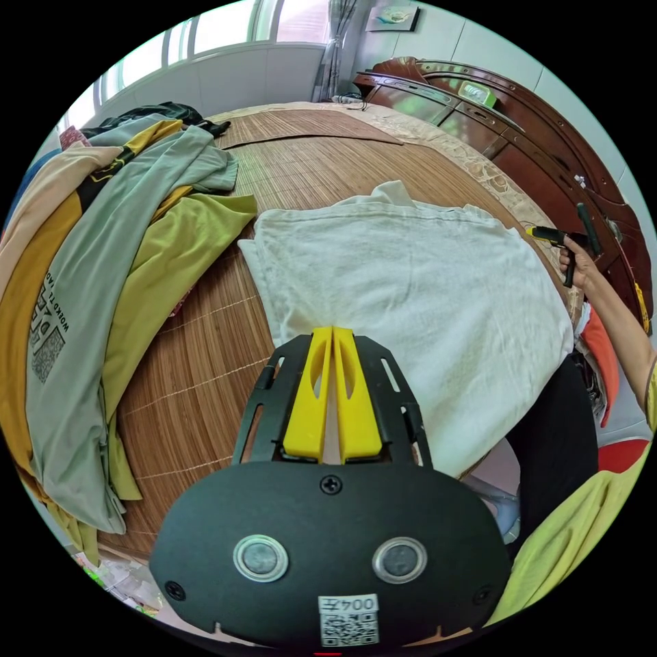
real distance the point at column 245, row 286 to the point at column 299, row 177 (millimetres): 329
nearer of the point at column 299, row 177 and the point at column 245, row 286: point at column 245, row 286
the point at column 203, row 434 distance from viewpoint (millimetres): 176
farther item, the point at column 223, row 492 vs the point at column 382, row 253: point at column 382, row 253
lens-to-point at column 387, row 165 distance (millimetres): 454
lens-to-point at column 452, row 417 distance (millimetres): 209
